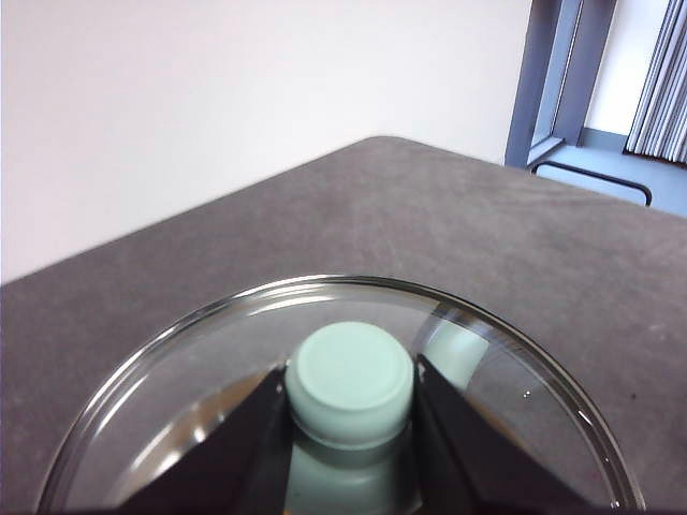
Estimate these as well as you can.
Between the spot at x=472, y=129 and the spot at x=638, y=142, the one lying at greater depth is the spot at x=638, y=142.
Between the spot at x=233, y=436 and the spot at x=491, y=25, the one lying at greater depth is the spot at x=491, y=25.
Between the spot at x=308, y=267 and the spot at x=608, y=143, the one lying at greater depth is the spot at x=608, y=143.
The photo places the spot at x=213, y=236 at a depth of 58.3cm.
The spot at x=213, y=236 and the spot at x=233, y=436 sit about 52.2cm from each other.
